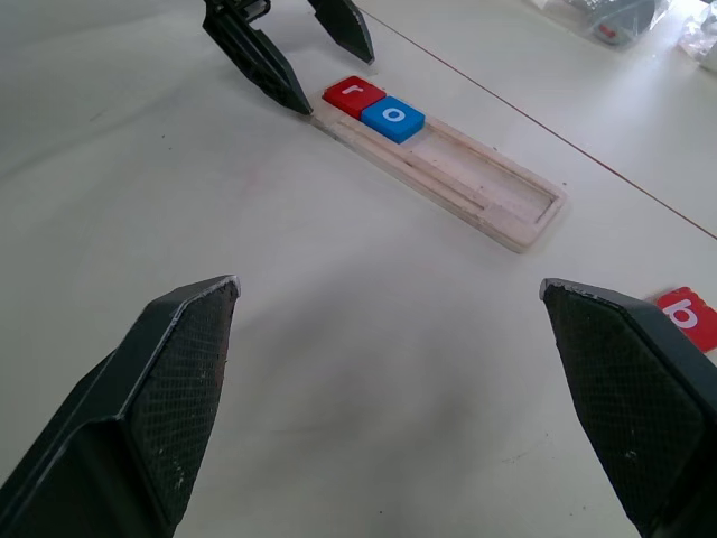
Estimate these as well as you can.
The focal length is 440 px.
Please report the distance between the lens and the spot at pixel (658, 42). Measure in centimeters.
41.9
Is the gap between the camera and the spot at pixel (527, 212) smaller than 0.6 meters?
Yes
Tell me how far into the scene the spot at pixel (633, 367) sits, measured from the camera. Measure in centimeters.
6.9
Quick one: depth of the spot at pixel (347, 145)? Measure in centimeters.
27.8
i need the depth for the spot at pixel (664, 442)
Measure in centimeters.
6.3
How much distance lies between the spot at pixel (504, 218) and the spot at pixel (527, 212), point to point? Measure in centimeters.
1.6
